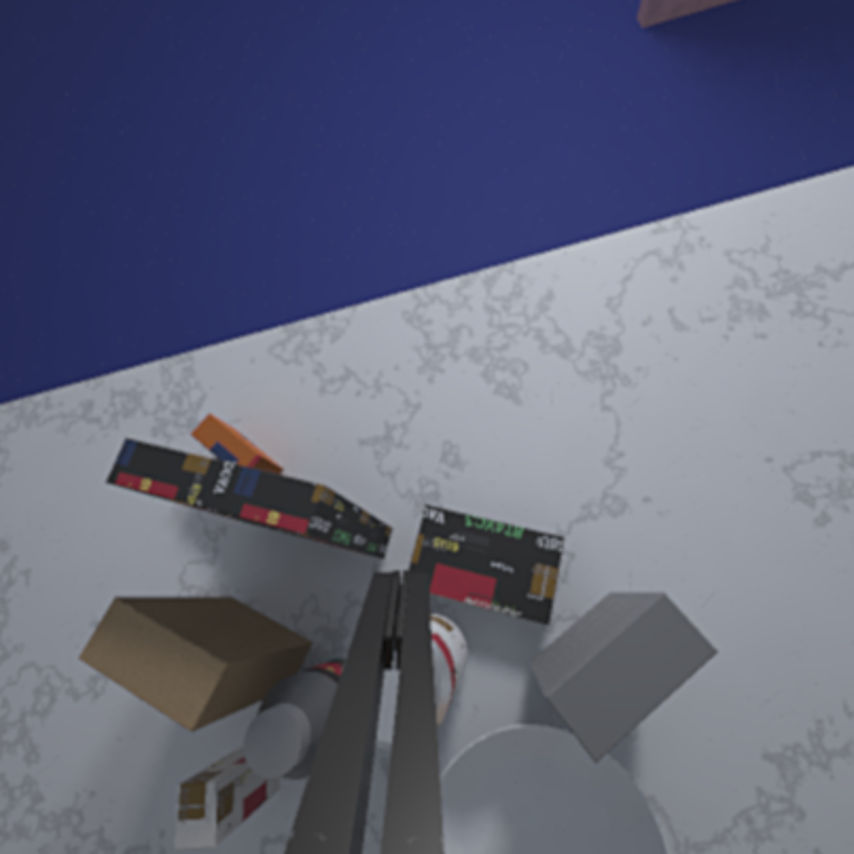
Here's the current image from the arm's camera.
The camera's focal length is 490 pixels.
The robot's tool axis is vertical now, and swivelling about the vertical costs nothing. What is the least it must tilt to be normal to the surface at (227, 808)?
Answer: ~90 degrees
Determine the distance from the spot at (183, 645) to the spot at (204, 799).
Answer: ~0.09 m
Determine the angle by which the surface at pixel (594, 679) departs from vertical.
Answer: ~90 degrees
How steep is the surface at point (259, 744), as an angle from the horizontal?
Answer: ~0 degrees
